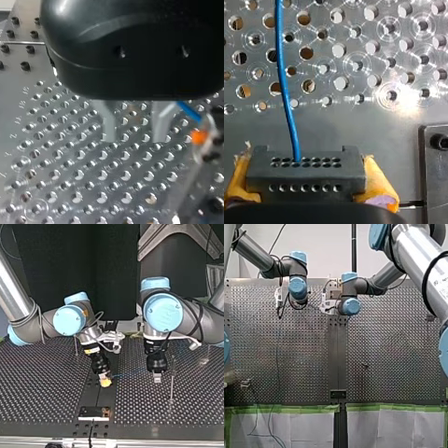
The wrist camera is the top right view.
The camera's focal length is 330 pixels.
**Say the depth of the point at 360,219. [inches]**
Depth: 3.1 in.

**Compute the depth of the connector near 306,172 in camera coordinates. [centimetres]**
Depth: 11.1 cm.

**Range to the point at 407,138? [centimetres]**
I'd estimate 21.4 cm.

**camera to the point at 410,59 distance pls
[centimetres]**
About 20.9 cm from the camera.

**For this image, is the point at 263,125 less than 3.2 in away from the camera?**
nope

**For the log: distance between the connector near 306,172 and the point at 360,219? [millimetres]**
It comes to 36 mm.

